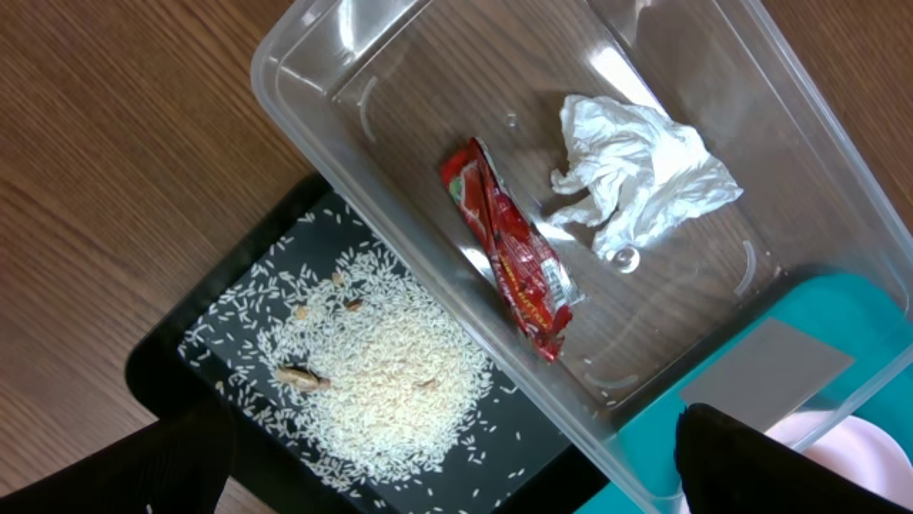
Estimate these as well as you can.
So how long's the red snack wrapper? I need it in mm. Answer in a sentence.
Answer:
Judging from the image, the red snack wrapper is about 128 mm long.
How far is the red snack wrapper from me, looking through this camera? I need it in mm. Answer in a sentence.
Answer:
Along the camera's viewing axis, the red snack wrapper is 284 mm out.
